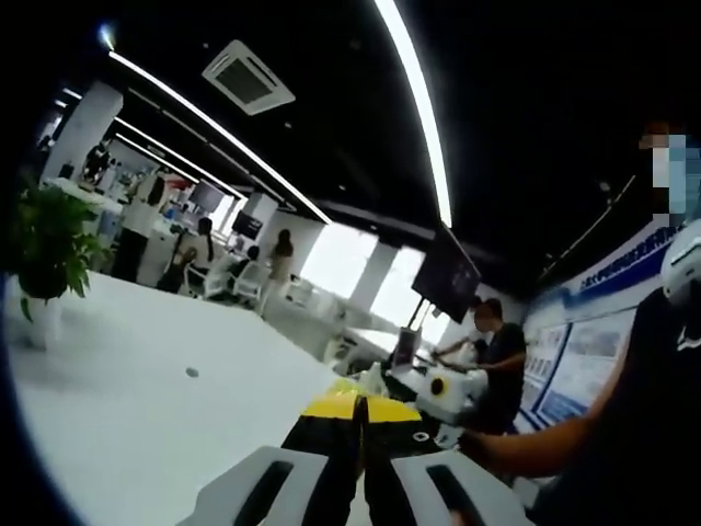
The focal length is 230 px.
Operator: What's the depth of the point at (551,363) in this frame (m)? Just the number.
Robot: 1.848
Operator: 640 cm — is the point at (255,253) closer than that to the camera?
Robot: yes
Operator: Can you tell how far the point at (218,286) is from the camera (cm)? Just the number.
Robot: 254.0
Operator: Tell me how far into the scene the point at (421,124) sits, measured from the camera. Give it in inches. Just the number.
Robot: 56.6
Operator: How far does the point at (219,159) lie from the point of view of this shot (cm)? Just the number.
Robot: 446.8
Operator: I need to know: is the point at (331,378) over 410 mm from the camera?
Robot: yes
